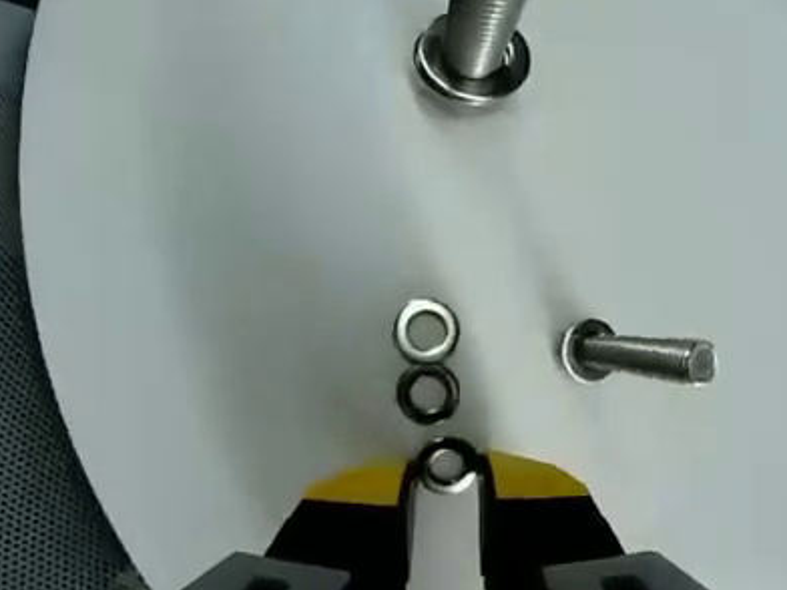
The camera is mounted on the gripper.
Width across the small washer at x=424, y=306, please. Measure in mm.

19 millimetres

